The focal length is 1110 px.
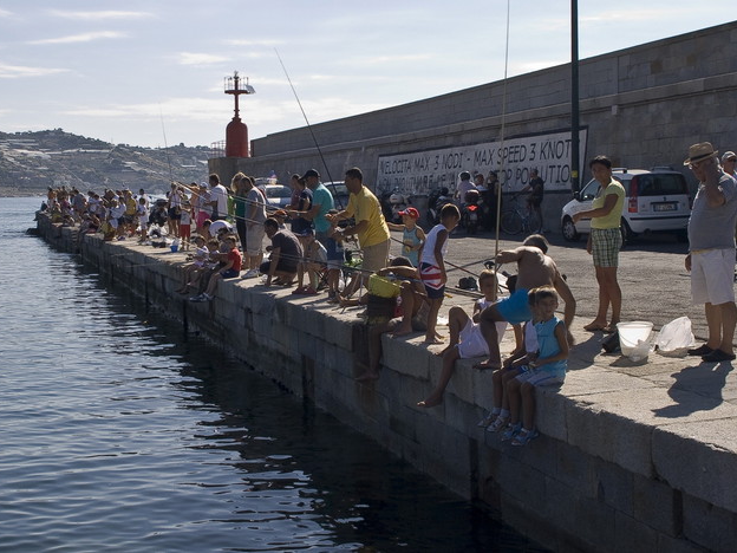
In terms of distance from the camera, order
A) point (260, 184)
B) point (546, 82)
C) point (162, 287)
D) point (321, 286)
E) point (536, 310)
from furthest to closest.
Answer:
point (260, 184)
point (546, 82)
point (162, 287)
point (321, 286)
point (536, 310)

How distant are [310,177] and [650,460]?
8.45 m

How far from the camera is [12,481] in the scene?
378 inches

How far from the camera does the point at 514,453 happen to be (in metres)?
7.33

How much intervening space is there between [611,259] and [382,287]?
1.98m

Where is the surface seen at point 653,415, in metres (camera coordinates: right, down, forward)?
(1.55, 0.75, 6.01)

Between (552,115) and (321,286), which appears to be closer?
(321,286)

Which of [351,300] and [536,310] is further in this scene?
[351,300]

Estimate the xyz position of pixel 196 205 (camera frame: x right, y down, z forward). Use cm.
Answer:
(-331, -138, 2142)

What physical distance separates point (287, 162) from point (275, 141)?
3.26 meters

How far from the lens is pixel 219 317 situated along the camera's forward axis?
55.4ft

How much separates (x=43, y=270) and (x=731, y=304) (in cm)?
2864

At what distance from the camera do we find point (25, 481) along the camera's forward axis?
31.5 feet

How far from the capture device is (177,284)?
66.0ft

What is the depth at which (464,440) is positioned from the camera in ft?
26.6

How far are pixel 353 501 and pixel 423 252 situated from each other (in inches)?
85.6

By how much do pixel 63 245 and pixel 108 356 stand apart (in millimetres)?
28038

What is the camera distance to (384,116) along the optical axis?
35247 millimetres

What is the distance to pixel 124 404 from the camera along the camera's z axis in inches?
509

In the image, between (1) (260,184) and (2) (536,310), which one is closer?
(2) (536,310)

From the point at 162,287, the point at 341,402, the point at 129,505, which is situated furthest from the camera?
the point at 162,287

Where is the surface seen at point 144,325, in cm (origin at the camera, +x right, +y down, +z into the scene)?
(-411, 90, 2043)

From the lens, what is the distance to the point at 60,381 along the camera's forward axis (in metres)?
14.6
